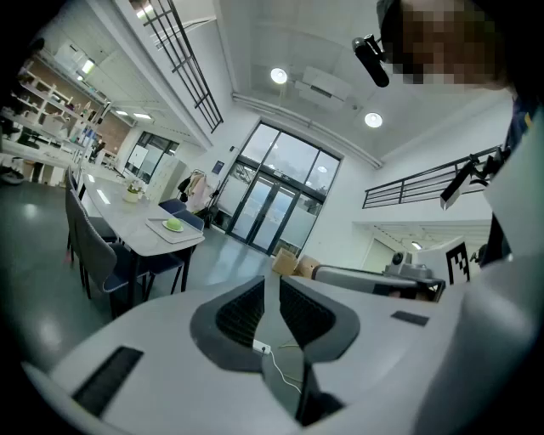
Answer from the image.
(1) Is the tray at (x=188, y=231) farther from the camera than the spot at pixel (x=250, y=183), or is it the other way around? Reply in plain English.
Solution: The spot at pixel (x=250, y=183) is more distant.
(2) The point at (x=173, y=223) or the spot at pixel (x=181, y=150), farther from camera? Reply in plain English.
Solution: That would be the spot at pixel (x=181, y=150).
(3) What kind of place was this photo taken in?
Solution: It was taken in a bright, high-ceilinged indoor room with white walls and a smooth grey floor.
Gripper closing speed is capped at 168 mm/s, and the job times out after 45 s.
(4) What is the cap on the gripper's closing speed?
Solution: 168 mm/s
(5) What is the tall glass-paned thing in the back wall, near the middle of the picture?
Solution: Glass double doors with windows
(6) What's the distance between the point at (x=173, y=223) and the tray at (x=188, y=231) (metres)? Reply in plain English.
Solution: Best guess: 0.16 m.
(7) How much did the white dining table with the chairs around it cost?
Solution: The photo can't show what the table cost.
